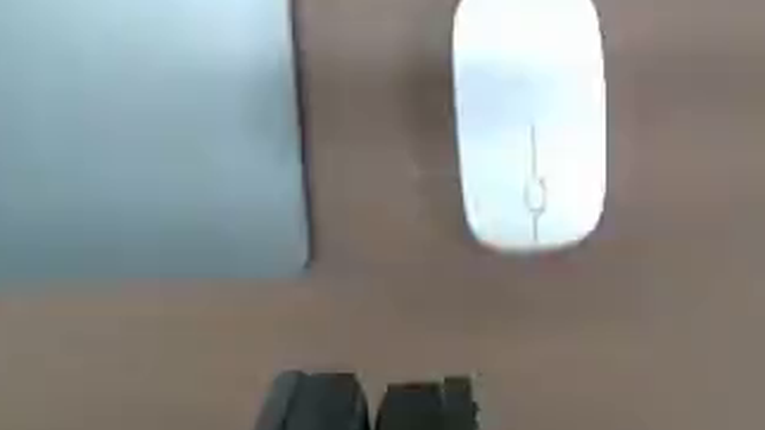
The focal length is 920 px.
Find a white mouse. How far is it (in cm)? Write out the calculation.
Location: (528, 55)
Opposite edges: (458, 115), (605, 108)
Span in the image = sqrt((605 - 458)^2 + (115 - 108)^2) = 147 px
Physical span: about 5.9 cm
Depth = focal length * physical span / span in the image = 920 * 5.9 / 147 = 36.9 cm
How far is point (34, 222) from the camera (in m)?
0.378
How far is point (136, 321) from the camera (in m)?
0.394
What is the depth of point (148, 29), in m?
0.360
